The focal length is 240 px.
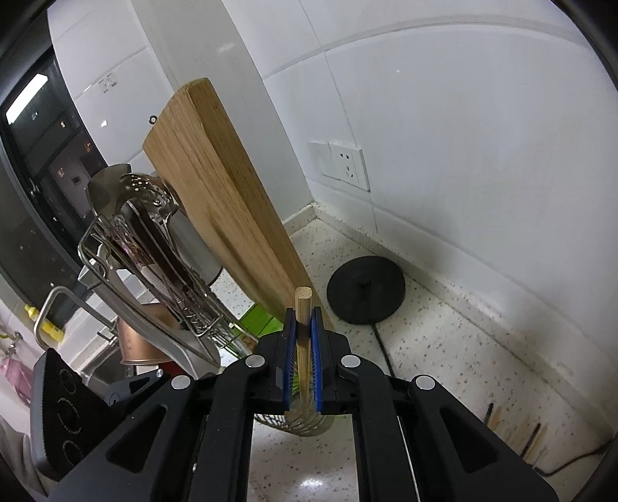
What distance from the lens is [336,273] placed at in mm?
500

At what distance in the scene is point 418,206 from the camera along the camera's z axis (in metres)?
0.334

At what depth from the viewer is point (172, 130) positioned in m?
0.136

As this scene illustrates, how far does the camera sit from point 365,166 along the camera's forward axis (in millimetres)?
389

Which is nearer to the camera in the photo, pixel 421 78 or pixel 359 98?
pixel 421 78

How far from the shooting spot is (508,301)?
25.1 centimetres

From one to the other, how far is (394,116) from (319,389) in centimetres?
31.3

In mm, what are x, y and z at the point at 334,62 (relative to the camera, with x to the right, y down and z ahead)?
(39, -274, 265)

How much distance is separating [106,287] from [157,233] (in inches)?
2.85

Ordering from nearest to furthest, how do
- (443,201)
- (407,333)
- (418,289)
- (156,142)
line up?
(156,142) → (443,201) → (407,333) → (418,289)

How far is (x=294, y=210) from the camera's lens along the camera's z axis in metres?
0.679

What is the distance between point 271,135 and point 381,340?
51.6 centimetres

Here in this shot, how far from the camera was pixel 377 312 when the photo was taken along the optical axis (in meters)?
0.404

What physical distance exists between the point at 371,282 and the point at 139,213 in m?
0.399

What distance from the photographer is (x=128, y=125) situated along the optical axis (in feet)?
1.535

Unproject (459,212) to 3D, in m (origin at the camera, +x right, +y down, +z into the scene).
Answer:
(0.199, -0.053, 0.268)

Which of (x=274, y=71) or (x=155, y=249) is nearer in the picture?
(x=155, y=249)

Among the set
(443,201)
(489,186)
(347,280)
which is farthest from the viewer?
(347,280)

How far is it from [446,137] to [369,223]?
29.4 cm

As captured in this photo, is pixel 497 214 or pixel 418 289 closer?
pixel 497 214

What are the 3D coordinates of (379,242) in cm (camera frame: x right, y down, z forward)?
(14.8, -1.8, 49.1)

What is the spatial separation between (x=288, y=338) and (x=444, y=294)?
0.375 metres

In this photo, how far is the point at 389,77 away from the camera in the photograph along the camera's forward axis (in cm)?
22.1
